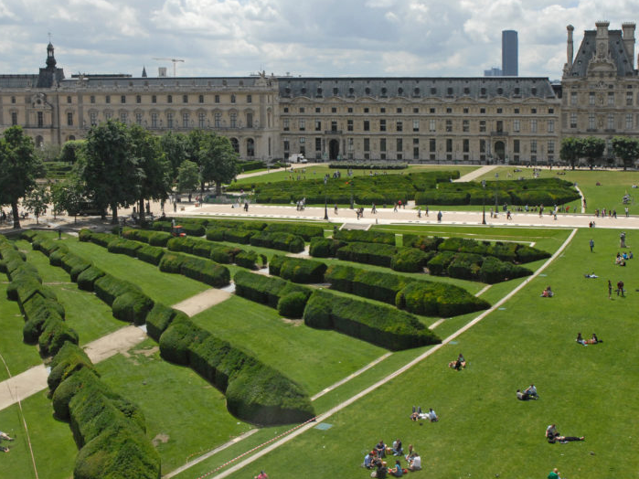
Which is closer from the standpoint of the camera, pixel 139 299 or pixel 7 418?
pixel 7 418

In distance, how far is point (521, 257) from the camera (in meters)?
61.0

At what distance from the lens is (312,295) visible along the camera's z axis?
5028cm

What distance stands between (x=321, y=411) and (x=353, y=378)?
4626 mm

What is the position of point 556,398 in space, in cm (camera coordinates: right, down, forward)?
(1065, 714, 3534)

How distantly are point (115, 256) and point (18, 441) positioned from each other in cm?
3956

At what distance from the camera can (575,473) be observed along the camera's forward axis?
28.9m

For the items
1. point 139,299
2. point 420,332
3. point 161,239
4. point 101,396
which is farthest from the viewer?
point 161,239

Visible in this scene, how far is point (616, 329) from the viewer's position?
143 feet

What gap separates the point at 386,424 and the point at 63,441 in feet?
45.9

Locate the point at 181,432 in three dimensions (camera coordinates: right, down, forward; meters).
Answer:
(-6.12, 8.58, 34.44)

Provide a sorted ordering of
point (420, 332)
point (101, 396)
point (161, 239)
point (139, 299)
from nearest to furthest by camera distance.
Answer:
point (101, 396) → point (420, 332) → point (139, 299) → point (161, 239)

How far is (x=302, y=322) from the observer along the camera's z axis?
49475mm

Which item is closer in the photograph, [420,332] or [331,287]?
[420,332]

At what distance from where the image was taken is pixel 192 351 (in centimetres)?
4199

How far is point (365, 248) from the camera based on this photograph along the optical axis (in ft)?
211

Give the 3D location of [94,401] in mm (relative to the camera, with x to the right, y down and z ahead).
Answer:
(-9698, 6999, 33384)

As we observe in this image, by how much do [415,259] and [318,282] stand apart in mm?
7678

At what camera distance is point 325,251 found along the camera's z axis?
6603cm

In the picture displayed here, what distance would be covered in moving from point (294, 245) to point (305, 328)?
2191cm

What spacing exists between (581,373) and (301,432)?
14371mm

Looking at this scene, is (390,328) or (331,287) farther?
(331,287)

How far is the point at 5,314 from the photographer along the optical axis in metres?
52.9
